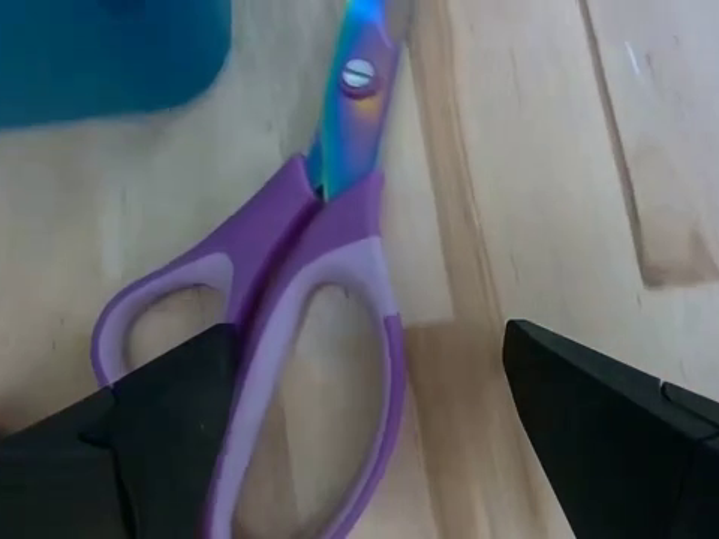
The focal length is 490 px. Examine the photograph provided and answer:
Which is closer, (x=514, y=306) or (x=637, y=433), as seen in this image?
(x=637, y=433)

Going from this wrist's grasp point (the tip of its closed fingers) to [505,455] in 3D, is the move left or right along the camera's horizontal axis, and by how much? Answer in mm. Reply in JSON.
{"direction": "right", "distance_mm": 28}

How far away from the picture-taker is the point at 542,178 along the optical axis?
118 mm

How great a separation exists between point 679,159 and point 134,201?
0.133 meters

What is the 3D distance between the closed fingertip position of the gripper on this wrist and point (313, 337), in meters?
0.017

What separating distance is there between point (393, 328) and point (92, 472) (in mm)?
69

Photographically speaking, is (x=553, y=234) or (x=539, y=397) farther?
(x=553, y=234)

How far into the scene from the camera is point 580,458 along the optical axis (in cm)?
8.3

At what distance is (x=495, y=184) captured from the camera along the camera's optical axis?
118 millimetres

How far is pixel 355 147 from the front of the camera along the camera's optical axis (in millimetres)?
112

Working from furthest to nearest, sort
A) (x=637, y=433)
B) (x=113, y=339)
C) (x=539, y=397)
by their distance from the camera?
(x=113, y=339) → (x=539, y=397) → (x=637, y=433)

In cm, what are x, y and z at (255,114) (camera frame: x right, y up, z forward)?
(-2.7, 4.0, 12.3)

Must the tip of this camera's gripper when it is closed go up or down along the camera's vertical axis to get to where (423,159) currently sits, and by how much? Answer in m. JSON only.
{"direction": "up", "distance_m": 0.044}

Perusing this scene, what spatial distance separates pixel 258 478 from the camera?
4.45 inches

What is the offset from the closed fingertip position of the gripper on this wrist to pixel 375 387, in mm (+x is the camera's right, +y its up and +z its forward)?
(-1, -10, 5)

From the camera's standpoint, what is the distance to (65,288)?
0.121 metres

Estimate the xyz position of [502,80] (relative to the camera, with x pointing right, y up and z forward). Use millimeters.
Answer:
(35, 46, 121)

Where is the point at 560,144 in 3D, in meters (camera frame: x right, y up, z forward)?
(0.048, 0.030, 0.118)

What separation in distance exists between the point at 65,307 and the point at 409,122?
0.324 ft

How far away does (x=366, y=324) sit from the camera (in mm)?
116

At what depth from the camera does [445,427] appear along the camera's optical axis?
0.371 feet

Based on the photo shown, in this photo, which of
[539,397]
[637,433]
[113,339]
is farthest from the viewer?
[113,339]

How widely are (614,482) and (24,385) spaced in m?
0.131

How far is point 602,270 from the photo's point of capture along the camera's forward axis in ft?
0.376

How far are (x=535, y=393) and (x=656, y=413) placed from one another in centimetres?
2.9

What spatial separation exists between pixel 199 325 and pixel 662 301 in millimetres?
107

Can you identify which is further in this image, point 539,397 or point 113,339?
point 113,339
